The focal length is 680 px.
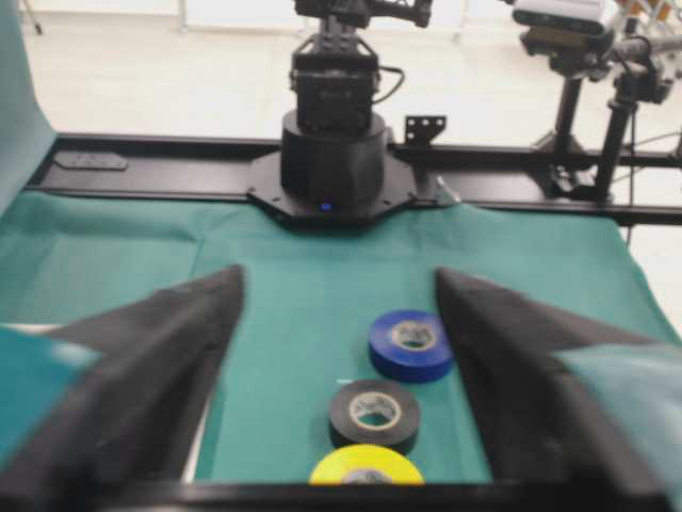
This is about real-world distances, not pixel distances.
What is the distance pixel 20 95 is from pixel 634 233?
2.610ft

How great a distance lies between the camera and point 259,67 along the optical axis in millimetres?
3435

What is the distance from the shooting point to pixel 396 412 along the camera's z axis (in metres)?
0.499

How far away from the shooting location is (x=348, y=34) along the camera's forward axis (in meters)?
0.781

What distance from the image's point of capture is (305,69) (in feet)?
2.532

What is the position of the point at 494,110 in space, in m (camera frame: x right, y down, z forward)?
(0.731, -0.625, 3.009)

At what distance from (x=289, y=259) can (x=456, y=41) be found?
3611 mm

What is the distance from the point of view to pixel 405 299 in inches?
25.92

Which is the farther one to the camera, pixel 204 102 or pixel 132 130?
pixel 204 102

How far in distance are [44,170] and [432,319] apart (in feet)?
1.885

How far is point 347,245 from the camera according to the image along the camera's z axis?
0.740m

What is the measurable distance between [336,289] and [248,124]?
2.210 m

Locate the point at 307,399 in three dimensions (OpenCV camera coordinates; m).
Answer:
(-0.018, 0.116, 0.534)

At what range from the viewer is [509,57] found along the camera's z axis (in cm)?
374.4

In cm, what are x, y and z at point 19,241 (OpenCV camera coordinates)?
(-33.6, -1.1, 73.4)

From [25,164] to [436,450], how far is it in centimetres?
62.9

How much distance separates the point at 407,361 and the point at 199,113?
8.133 ft

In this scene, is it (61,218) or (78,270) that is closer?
(78,270)

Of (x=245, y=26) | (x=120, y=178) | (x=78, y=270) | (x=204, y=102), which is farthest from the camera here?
(x=245, y=26)

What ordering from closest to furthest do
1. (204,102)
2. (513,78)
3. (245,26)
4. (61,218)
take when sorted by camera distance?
1. (61,218)
2. (204,102)
3. (513,78)
4. (245,26)

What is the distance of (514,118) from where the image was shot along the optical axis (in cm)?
292.2

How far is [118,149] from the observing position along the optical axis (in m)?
0.948
